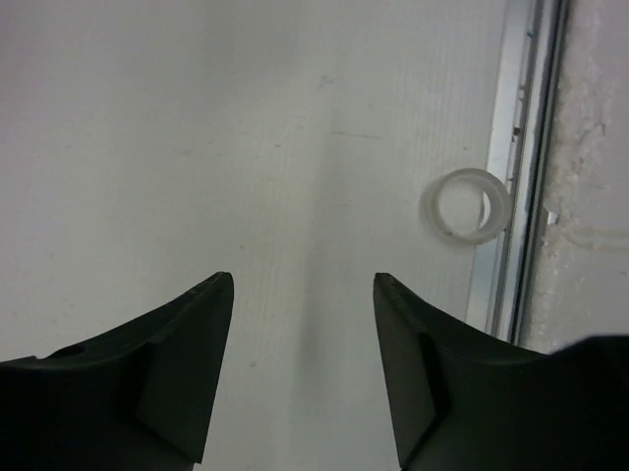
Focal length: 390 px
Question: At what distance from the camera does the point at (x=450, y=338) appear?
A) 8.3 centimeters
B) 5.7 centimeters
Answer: A) 8.3 centimeters

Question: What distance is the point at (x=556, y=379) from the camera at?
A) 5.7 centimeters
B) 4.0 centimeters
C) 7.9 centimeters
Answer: B) 4.0 centimeters

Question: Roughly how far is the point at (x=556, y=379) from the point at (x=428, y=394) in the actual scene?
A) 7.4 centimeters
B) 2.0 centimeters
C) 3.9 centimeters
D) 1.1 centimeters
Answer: C) 3.9 centimeters

